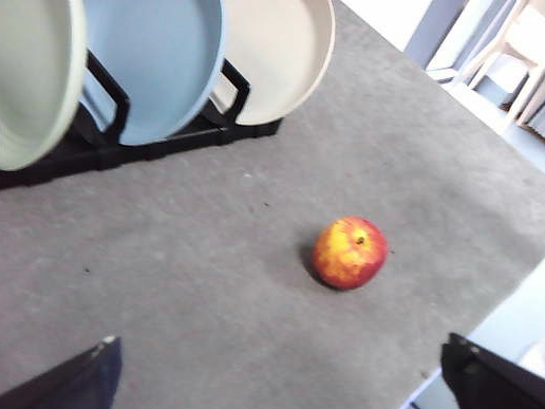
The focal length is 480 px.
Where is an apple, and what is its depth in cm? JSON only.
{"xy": [350, 253], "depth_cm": 46.4}
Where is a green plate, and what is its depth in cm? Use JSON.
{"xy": [13, 74], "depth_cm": 41.9}
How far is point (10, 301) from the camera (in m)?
0.37
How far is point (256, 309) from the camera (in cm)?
44.7
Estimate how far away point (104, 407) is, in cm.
11.9
